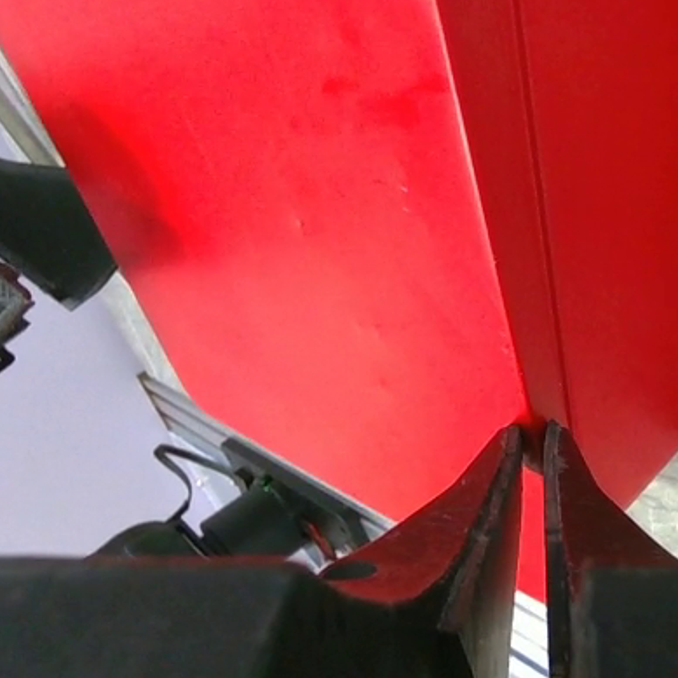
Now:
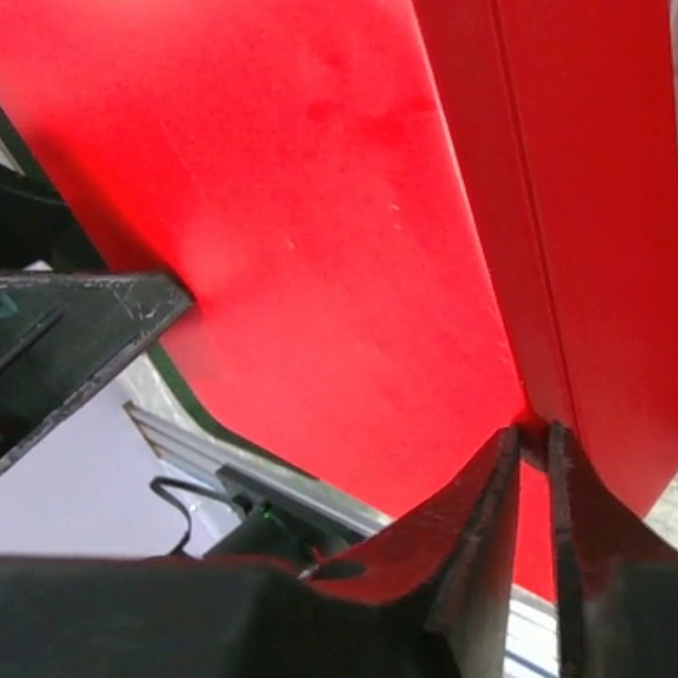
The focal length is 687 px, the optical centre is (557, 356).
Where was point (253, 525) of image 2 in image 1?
[253, 497]
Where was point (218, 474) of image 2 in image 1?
[223, 447]
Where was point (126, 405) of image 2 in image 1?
[140, 375]
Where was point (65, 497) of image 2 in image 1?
[73, 462]
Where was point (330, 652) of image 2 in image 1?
on the gripper
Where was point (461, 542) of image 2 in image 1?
on the gripper
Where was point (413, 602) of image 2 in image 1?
on the gripper
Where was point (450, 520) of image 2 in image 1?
on the gripper
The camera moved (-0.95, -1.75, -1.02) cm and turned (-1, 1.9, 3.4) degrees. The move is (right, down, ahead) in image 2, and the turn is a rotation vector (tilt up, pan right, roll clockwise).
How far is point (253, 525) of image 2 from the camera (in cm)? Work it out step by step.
Match in image 1: (253, 497)
Lens distortion: small
Without the rotation = (253, 497) rotated by (1, -1.9, -3.4) degrees = (235, 505)
Disparity in y = 505 - 525 = -20 px
Pixels from centre = 505 - 356 = 149 px
Depth = (focal length * move down - pixels from centre * move ahead) / disparity = (687 * (-1.75) - 149 * (-1.02)) / (-20) = (-1202.25 - (-151.98)) / (-20) = -1050.27 / (-20) = 52.5 cm
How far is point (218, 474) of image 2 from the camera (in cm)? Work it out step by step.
Match in image 1: (223, 447)
Lens distortion: small
Without the rotation = (223, 447) rotated by (1, -1.9, -3.4) degrees = (201, 457)
Disparity in x = 201 - 218 = -17 px
Pixels from centre = 201 - 557 = -356 px
Depth = (focal length * move right - pixels from centre * move ahead) / disparity = (687 * (-0.95) - (-356) * (-1.02)) / (-17) = (-652.65 - 363.12) / (-17) = -1015.77 / (-17) = 59.8 cm
